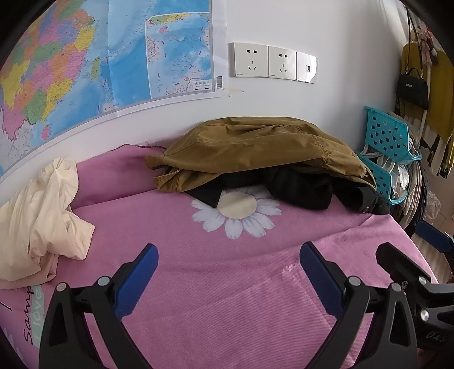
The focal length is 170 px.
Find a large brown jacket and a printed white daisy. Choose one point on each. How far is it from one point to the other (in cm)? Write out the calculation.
Large brown jacket: pixel (216, 148), depth ≈ 27.3 cm
Printed white daisy: pixel (246, 206), depth ≈ 28.3 cm
Gap in the image plane ≈ 10.7 cm
Depth gap = 28.3 − 27.3 = 1.0 cm
Distance = √(gap in the image plane² + depth gap²) = √(10.7² + 1.0²) = 10.7 cm
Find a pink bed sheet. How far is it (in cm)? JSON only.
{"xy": [226, 299], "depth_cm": 16.9}
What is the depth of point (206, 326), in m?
0.143
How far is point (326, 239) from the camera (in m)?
0.207
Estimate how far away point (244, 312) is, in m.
0.155
